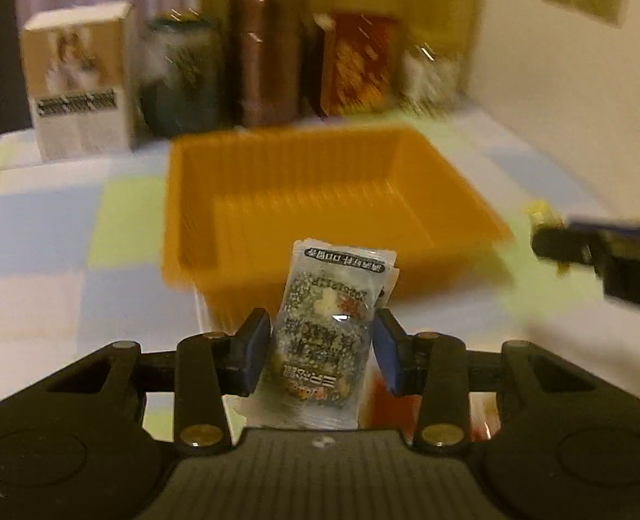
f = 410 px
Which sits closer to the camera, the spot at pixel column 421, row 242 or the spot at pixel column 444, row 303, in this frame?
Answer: the spot at pixel column 444, row 303
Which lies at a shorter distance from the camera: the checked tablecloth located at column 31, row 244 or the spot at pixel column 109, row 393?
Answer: the spot at pixel column 109, row 393
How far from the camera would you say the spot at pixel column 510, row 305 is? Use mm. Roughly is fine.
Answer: approx. 343 millimetres
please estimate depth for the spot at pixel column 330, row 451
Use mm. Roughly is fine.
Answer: approx. 61 millimetres
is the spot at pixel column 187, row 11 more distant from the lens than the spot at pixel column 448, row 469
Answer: yes
